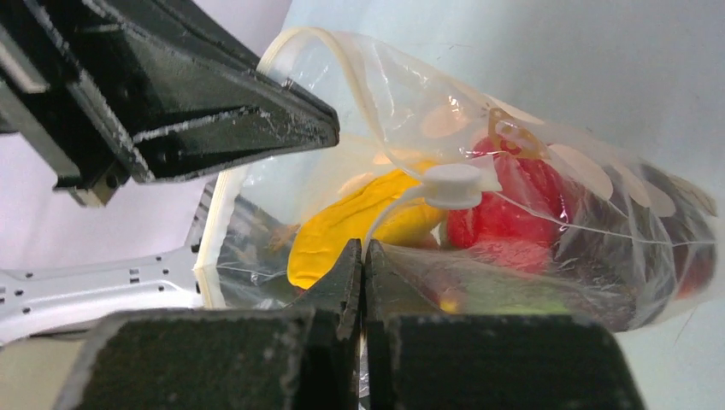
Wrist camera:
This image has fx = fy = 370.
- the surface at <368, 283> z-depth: 10.0 cm
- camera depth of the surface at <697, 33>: 30.8 cm
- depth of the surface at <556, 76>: 37.1 cm
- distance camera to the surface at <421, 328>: 3.4 cm
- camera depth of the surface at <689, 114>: 30.2 cm
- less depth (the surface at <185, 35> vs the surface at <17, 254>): The surface at <185, 35>
